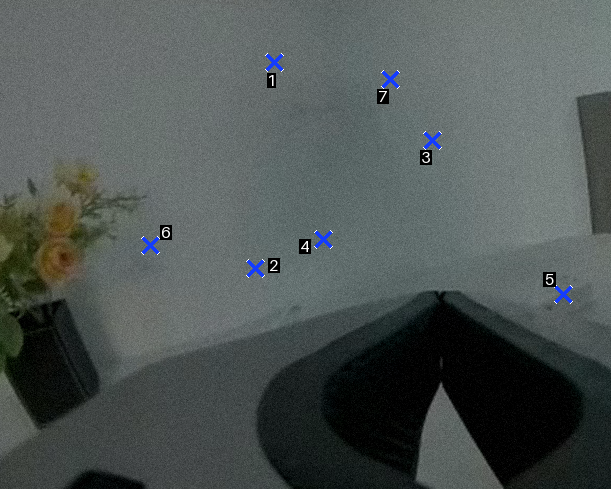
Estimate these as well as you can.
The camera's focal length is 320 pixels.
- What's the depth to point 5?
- 30.9 cm
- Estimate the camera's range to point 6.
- 51.0 cm
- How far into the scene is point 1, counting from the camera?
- 48.9 cm
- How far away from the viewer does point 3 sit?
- 59.7 cm
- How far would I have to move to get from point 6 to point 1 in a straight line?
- 34.4 cm
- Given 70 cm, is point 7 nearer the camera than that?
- yes
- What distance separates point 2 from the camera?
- 55.8 cm
